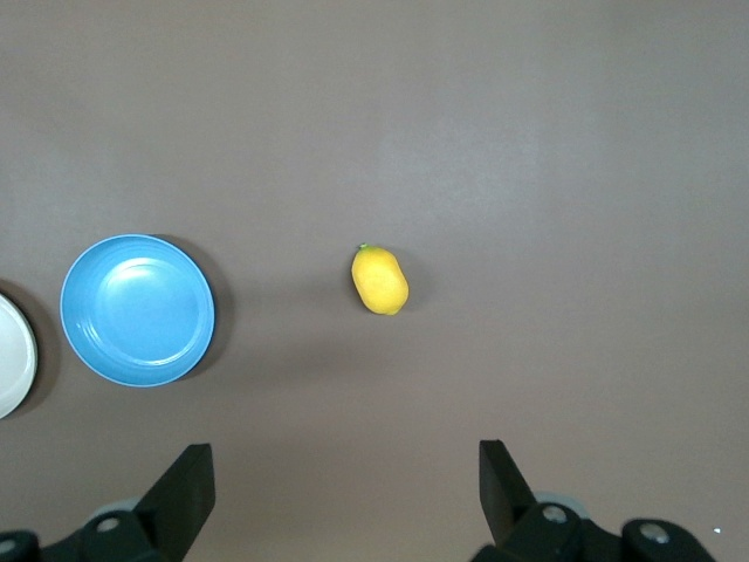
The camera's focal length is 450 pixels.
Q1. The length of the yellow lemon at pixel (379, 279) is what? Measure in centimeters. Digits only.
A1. 9.4

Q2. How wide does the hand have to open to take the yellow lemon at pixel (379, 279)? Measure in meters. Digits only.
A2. 0.061

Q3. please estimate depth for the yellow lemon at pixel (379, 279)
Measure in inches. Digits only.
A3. 20.8

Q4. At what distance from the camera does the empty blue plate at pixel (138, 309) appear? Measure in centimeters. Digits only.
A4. 59.1

